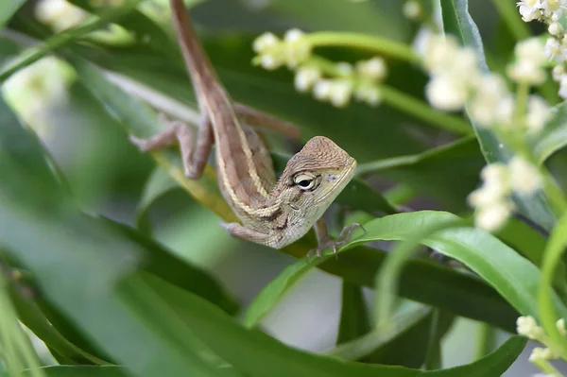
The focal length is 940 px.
1. So how far away from us is the flower cluster at (x=321, y=70) in this picture?
[1] 34.4 centimeters
[2] 17.9 centimeters
2
2. Along its longest axis, how long is the flower cluster at (x=321, y=70)?
[1] 4.5 centimeters
[2] 2.5 centimeters
2
